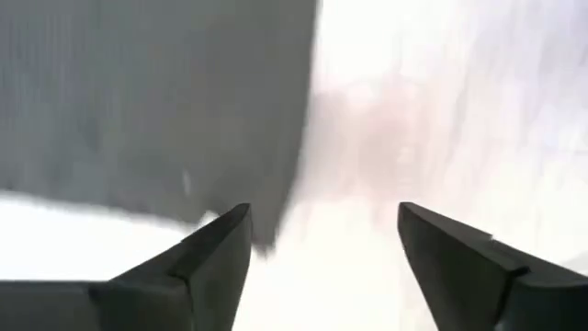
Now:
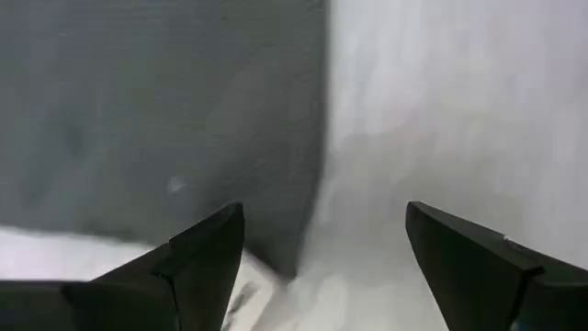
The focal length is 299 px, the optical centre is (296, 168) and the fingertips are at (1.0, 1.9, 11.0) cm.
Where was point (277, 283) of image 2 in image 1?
[258, 256]
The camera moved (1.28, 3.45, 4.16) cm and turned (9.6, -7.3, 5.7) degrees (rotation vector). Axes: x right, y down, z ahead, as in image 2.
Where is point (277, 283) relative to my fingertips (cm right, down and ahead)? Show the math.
In image 1: (258, 256)
Lens distortion: small
Without the rotation = (258, 256) rotated by (-9.6, 7.3, -5.7) degrees = (307, 315)
Disparity in y = 315 − 283 = 32 px
Pixels from centre = 315 − 168 = 147 px
Depth = (focal length × move down − pixels from centre × move ahead) ÷ disparity = (299 × 3.45 − 147 × 4.16) ÷ 32 = (1031.55 − 611.52) ÷ 32 = 420.03 ÷ 32 = 13.1 cm
Right of the camera = (x − centre x) × depth ÷ focal length = (277 − 296) × 13.1 ÷ 299 = -0.8 cm
Down from the camera = (y − centre y) × depth ÷ focal length = (283 − 168) × 13.1 ÷ 299 = 5.0 cm
Offset = (right, down, depth) − fingertips = (-0.8, 5.0, 13.1) − (1.0, 1.9, 11.0) = (-1.8, 3.1, 2.1) cm
Would closing now pinch that exact spot? no
